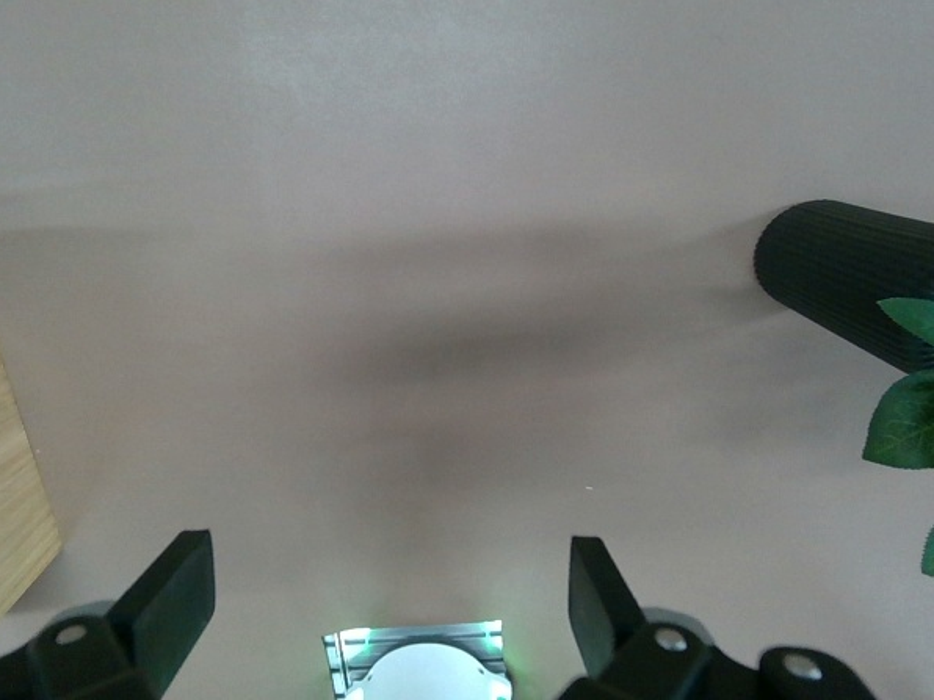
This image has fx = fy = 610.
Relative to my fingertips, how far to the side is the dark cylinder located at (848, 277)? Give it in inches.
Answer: right by 11.2
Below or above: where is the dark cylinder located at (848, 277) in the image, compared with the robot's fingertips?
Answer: above
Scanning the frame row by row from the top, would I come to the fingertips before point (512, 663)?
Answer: yes
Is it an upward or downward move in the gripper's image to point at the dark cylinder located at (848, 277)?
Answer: up
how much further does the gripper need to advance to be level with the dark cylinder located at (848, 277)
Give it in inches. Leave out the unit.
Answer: 9.4
